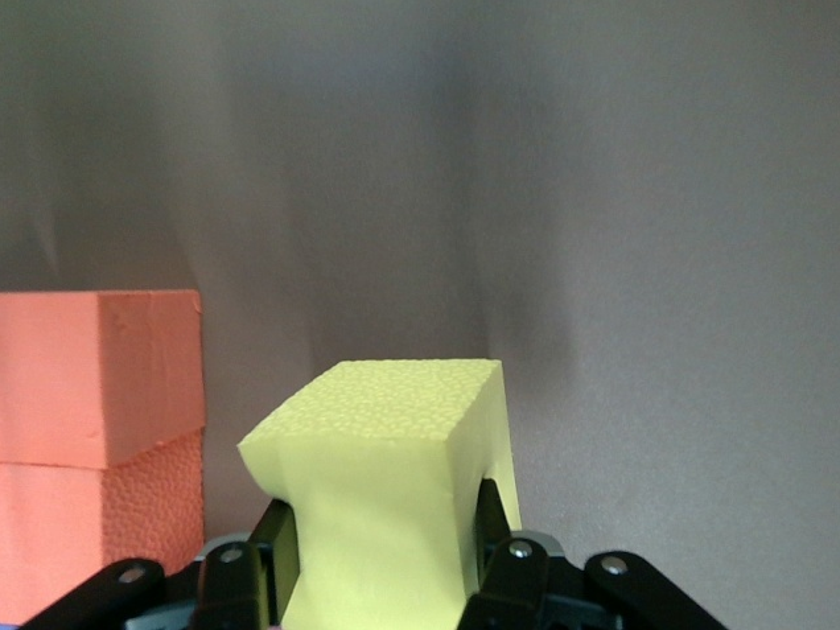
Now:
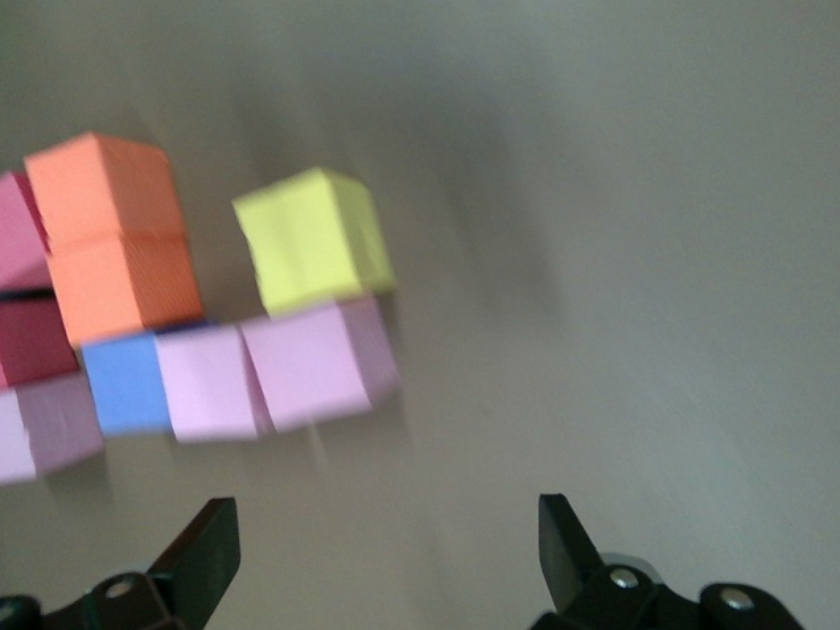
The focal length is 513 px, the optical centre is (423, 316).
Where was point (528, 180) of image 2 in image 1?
[791, 522]
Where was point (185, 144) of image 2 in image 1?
[236, 291]
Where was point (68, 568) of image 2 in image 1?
out of view
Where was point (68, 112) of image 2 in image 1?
[54, 184]
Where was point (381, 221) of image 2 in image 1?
[532, 507]
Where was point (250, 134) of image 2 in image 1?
[348, 310]
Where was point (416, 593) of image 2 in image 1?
out of view
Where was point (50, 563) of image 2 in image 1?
out of view
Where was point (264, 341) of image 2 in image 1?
out of view
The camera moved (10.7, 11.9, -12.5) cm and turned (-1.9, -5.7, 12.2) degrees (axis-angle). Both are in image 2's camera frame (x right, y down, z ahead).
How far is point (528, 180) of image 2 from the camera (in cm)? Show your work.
In image 1: (791, 522)
Lens distortion: small
Corrected for the turn = (791, 522) rotated by (1.9, 5.7, -12.2) degrees = (907, 426)
Parallax in x = 907 − 528 = 379 px
Pixels from centre = 907 − 423 = 484 px
Depth = (focal length × move right − pixels from centre × move ahead) ÷ parallax = (513 × 10.7 − 484 × (-12.5)) ÷ 379 = (5489.1 − (-6050)) ÷ 379 = 11539.1 ÷ 379 = 30.4 cm
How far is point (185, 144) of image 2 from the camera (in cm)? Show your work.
In image 1: (236, 291)
Lens distortion: small
Corrected for the turn = (236, 291) rotated by (1.9, 5.7, -12.2) degrees = (289, 309)
Parallax in y = 309 − 144 = 165 px
Pixels from centre = 309 − 316 = -7 px
Depth = (focal length × move down − pixels from centre × move ahead) ÷ parallax = (513 × 11.9 − (-7) × (-12.5)) ÷ 165 = (6104.7 − 87.5) ÷ 165 = 6017.2 ÷ 165 = 36.5 cm
